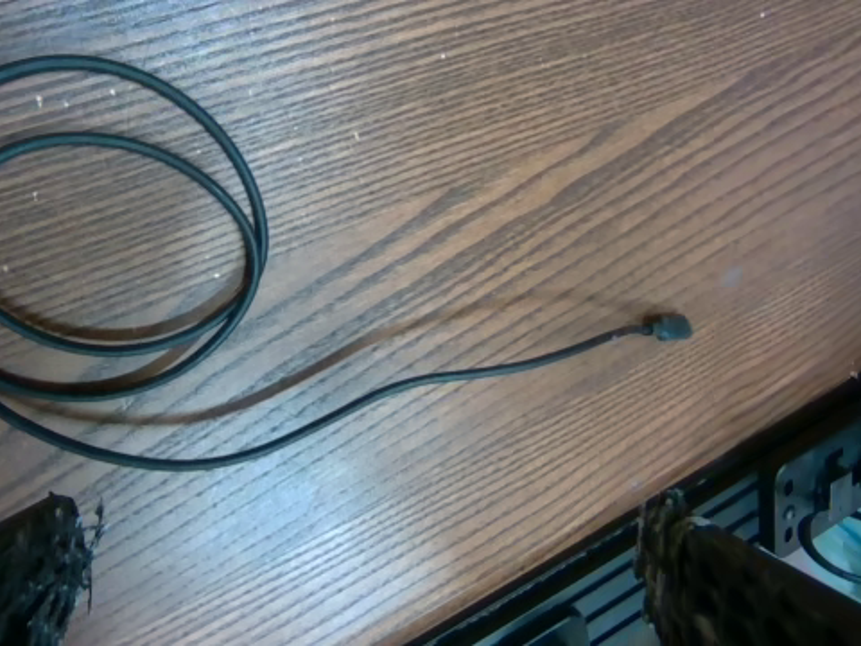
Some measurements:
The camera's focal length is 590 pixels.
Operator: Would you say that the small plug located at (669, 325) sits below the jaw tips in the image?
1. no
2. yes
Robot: 1
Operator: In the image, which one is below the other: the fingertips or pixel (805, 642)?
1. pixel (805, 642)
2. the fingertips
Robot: 1
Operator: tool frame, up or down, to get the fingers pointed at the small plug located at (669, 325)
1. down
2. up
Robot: 1
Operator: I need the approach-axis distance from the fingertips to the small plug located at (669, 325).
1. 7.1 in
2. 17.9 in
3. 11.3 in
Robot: 1
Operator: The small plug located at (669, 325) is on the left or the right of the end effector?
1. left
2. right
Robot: 2
